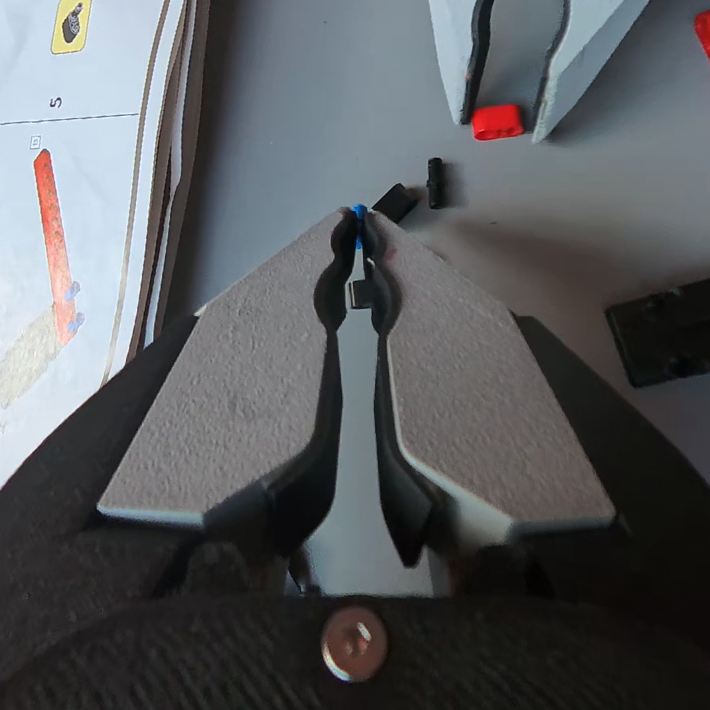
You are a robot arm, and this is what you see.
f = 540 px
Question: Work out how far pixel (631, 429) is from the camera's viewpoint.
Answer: Roughly 7.8 cm

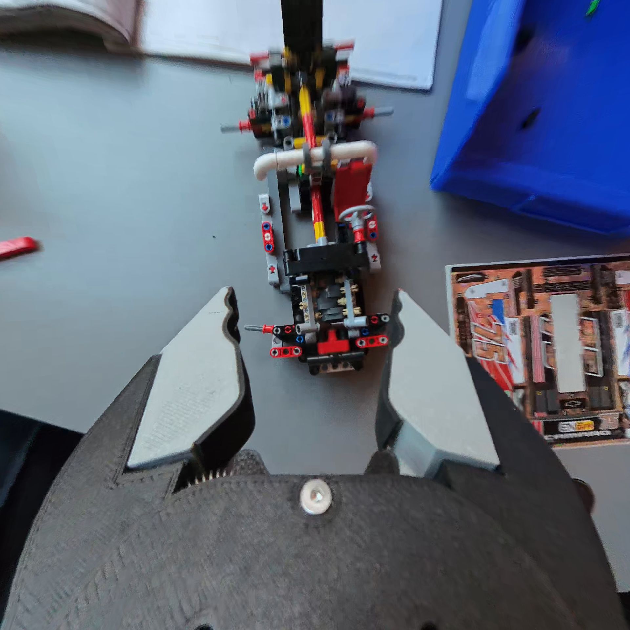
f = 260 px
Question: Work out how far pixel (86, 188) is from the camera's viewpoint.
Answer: Roughly 21.9 cm

